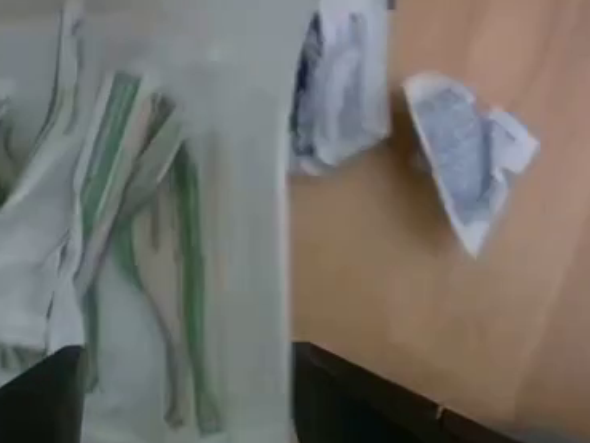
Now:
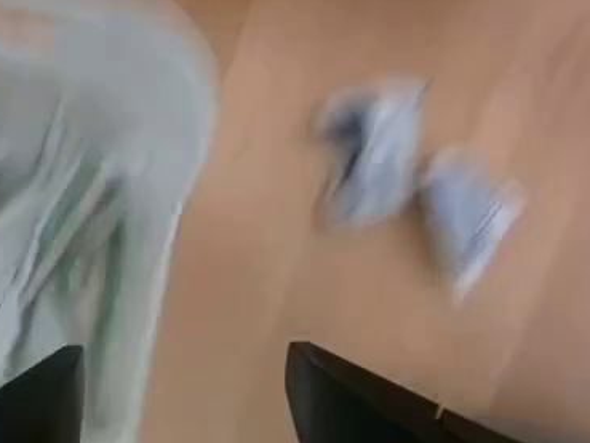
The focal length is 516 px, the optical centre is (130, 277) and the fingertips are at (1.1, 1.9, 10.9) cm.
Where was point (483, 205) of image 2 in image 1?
[488, 138]
